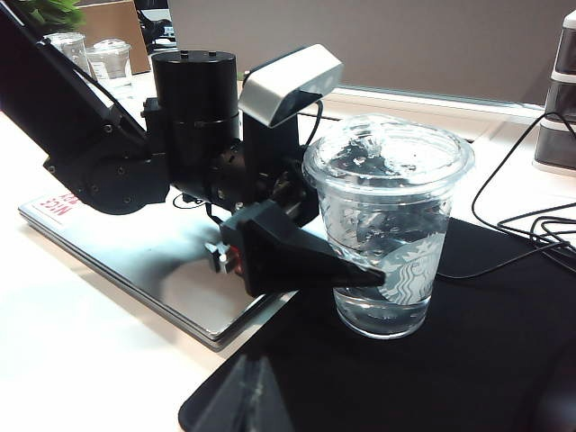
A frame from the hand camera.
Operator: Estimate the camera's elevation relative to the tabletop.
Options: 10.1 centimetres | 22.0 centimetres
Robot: 22.0 centimetres
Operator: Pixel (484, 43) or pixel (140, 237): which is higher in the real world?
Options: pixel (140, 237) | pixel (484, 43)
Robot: pixel (484, 43)
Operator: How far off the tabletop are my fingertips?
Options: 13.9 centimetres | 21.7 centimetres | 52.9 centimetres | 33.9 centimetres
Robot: 13.9 centimetres
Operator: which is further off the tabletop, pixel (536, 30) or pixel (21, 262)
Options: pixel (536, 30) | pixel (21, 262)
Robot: pixel (536, 30)
